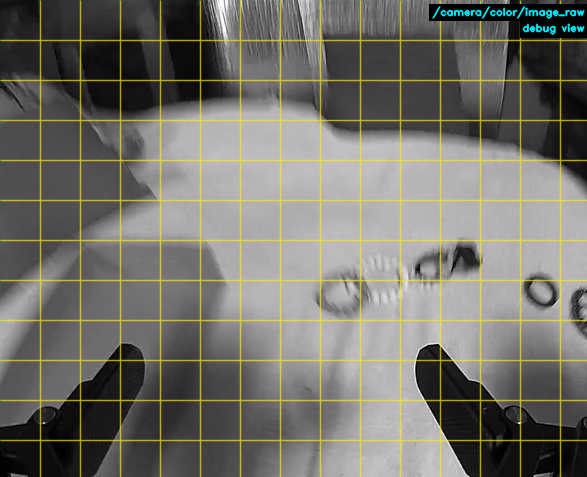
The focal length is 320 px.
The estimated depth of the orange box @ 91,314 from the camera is 12.5 inches.
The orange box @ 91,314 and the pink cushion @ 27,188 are 11.1 inches apart.
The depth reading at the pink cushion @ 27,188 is 15.6 inches.
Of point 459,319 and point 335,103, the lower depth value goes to point 459,319.
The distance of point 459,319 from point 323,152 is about 17.0 inches.
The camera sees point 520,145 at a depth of 36.2 inches.
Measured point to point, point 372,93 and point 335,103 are 4.1 inches apart.
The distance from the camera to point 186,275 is 13.8 inches.
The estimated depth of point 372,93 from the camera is 30.6 inches.
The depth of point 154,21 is 27.6 inches.
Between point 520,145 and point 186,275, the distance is 46.3 inches.
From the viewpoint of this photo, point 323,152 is 24.3 inches away.
